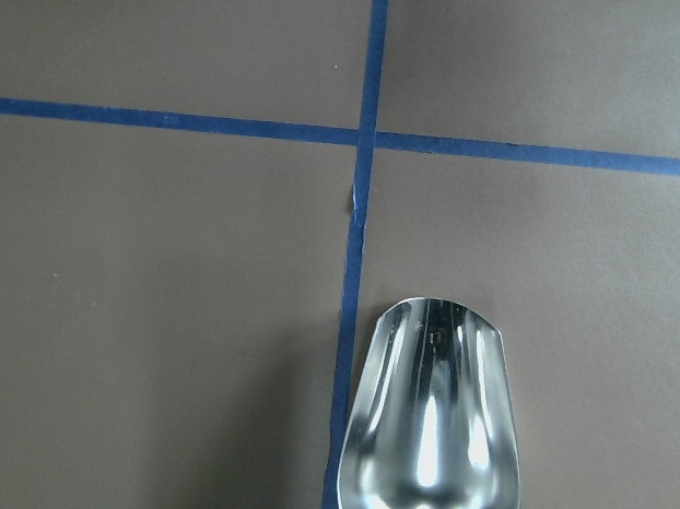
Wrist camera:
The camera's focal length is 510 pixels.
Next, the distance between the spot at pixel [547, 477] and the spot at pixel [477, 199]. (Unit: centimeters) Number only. 17.5
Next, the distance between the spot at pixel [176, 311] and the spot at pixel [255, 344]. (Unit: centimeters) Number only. 5.3
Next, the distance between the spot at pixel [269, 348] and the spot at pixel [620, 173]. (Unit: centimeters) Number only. 23.7
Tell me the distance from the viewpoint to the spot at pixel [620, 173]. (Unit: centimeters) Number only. 30.1
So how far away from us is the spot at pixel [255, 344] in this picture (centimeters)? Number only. 31.2
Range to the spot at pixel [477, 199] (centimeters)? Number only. 30.4
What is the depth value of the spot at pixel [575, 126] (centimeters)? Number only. 30.1
